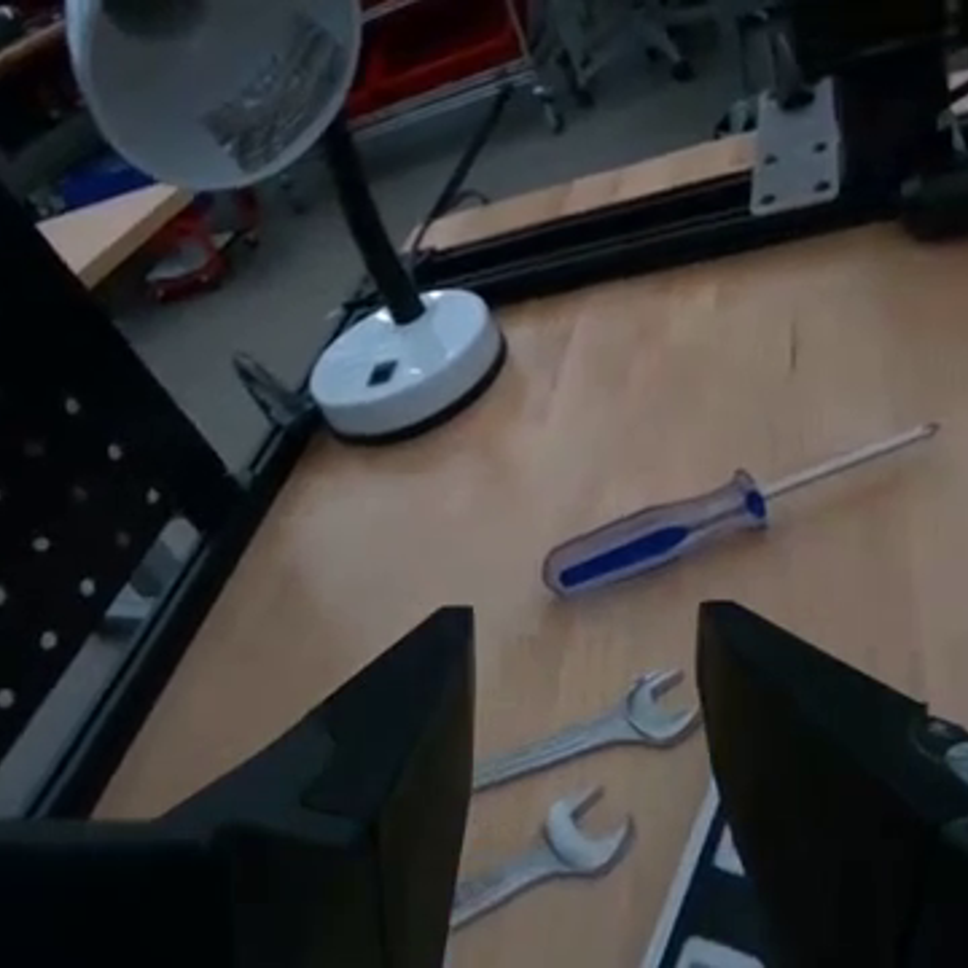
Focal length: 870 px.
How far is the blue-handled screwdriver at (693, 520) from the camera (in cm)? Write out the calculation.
True span: about 17.8 cm
Edge pixels: (543, 579), (936, 426)
Span in the image = sqrt((936 - 543)^2 + (579 - 426)^2) = 422 px
Distance from the camera = focal length * true span / span in the image = 870 * 17.8 / 422 = 36.7 cm
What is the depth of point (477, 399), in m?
0.52
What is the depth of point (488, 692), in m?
0.35
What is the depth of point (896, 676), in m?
0.29
